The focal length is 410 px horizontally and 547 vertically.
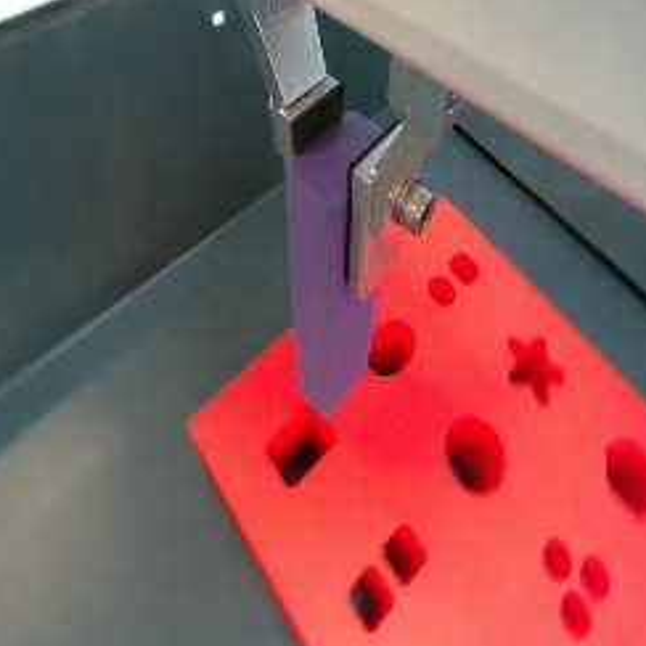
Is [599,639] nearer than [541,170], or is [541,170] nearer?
[599,639]

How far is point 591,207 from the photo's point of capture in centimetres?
37.4

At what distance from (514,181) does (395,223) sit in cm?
34.3

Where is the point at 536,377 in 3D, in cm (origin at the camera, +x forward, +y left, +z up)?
(28.1, -14.5, -2.8)

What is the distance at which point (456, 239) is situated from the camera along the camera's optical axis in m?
0.31

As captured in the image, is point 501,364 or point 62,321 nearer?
point 501,364

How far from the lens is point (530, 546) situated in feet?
0.72

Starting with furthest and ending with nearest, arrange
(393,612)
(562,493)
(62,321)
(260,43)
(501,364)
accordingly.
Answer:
(62,321) → (501,364) → (562,493) → (393,612) → (260,43)

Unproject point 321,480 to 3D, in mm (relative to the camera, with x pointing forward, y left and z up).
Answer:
(227, 1, -65)

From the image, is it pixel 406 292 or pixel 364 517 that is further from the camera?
pixel 406 292

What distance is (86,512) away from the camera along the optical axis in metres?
0.26

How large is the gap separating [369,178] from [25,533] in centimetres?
26.7

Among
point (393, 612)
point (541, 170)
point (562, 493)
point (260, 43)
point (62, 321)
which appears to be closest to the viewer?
point (260, 43)

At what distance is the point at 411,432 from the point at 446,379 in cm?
3.7

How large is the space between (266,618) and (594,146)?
0.24 metres

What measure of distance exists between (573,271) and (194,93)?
337mm

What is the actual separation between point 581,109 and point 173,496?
266mm

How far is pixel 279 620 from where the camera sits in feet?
0.79

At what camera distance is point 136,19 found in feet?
0.85

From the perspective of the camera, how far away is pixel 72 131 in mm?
257

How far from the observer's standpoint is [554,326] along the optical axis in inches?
11.08

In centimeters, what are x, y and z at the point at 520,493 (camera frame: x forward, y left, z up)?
(23.3, -11.1, -7.2)

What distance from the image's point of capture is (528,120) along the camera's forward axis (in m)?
0.07
